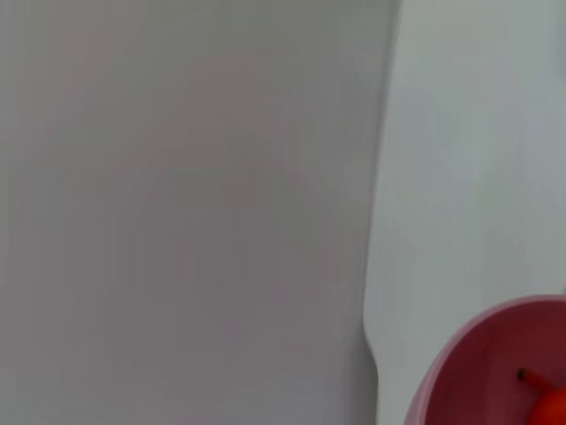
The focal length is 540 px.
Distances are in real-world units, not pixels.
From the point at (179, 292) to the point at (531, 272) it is 25.8 cm.
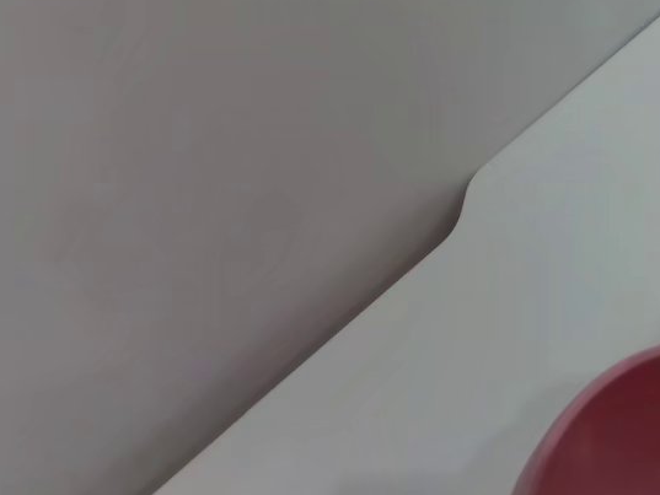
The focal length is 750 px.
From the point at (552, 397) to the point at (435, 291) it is 9.4 cm.
